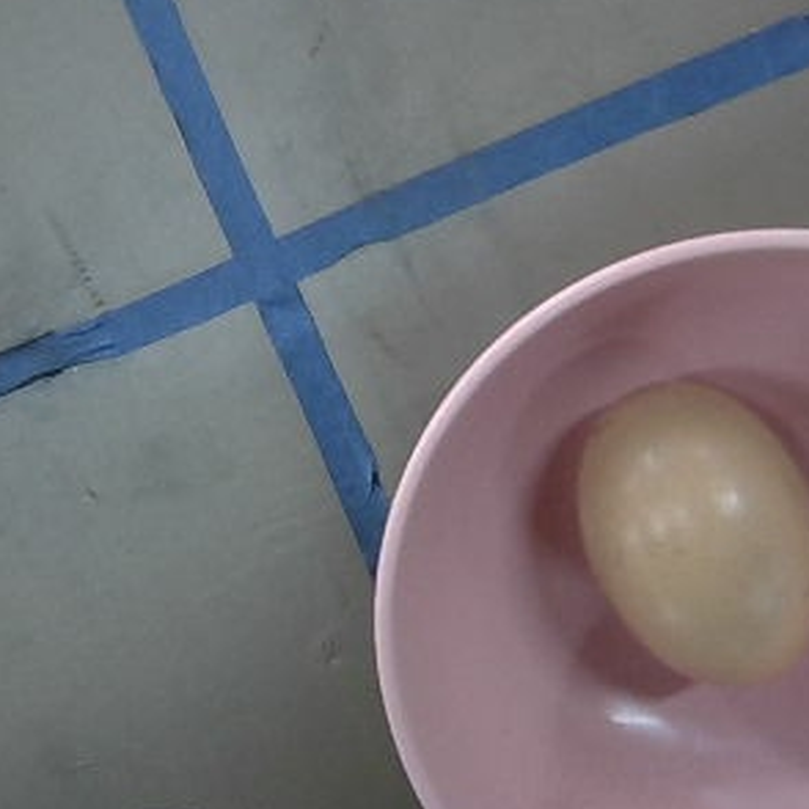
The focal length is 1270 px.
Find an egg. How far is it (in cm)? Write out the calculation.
Pixel: (697, 507)
Endpoints: (652, 386), (751, 681)
Apparent size = √((751 − 652)² + (681 − 386)²) = 311 px
True size ≈ 5.7 cm
Depth = focal length × true size / apparent size = 1270 × 5.7 / 311 = 23.3 cm
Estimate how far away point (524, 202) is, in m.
0.261
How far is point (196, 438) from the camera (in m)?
0.279
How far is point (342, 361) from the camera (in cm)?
27.2
